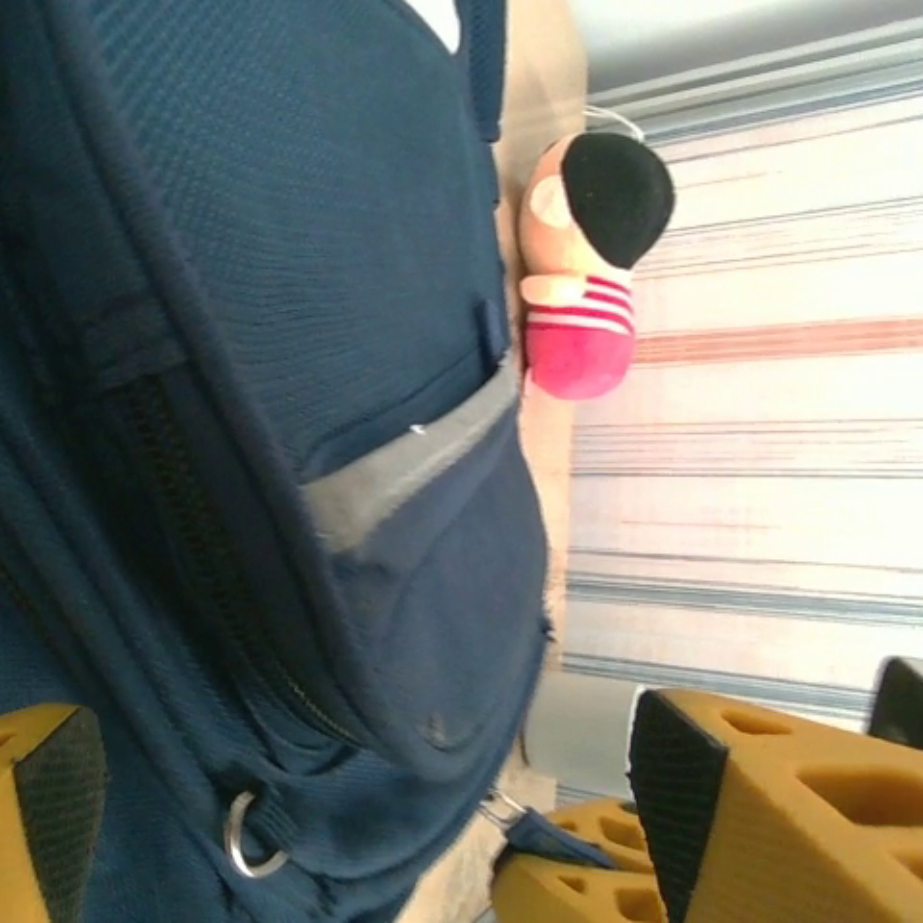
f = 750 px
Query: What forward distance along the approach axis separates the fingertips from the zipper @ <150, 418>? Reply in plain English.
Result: Measured along the approach axis, the fingertips are short of the zipper @ <150, 418> by 1.3 cm.
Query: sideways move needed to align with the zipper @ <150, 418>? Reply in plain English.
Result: The side-to-side move that centers the gripper on the zipper @ <150, 418> is 2.5 cm to the left.
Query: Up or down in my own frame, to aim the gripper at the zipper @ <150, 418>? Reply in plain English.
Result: In the gripper's own frame, pointing straight at the zipper @ <150, 418> requires the gripper to move up.
